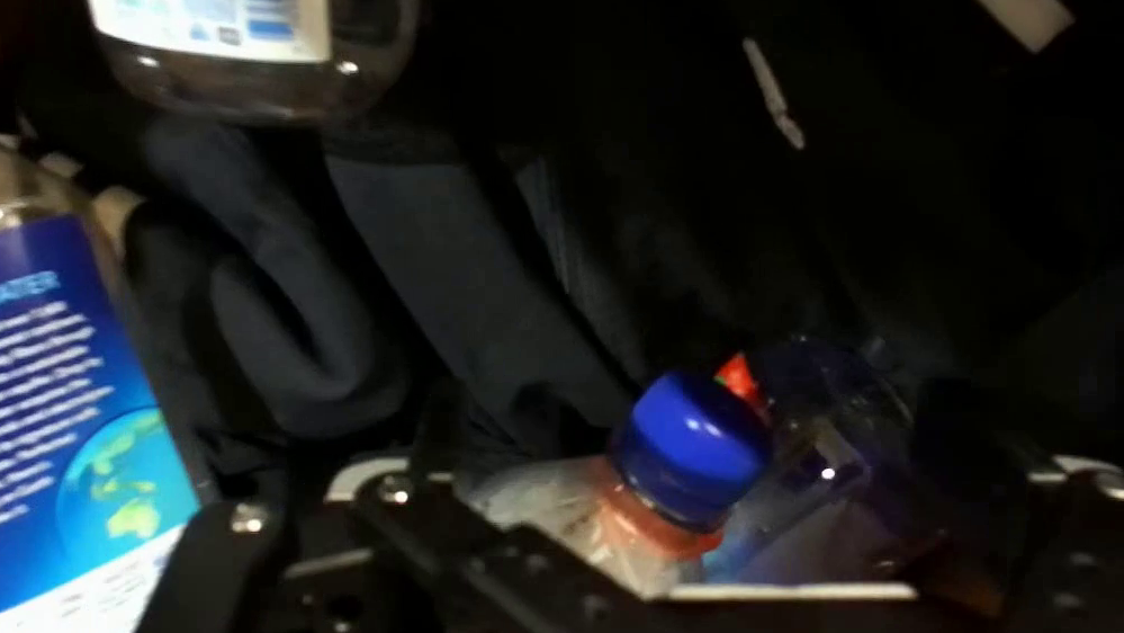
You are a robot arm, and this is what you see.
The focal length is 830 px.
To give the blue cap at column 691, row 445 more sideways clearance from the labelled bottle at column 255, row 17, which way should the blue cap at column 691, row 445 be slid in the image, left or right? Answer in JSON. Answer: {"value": "right"}
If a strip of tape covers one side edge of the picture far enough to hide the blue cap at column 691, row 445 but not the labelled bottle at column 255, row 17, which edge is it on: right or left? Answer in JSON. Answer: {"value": "right"}
